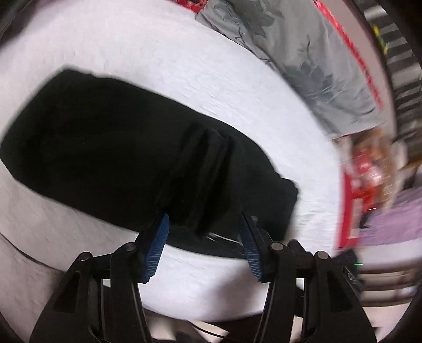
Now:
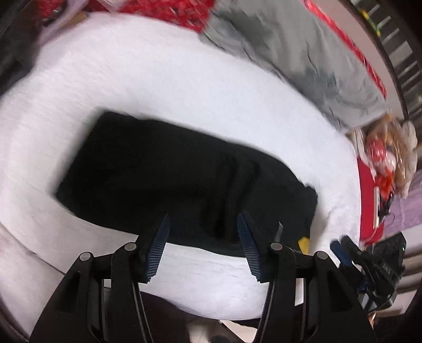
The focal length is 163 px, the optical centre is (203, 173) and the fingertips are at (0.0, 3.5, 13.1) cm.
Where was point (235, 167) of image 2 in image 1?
[205, 139]
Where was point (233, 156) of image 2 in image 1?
[204, 127]
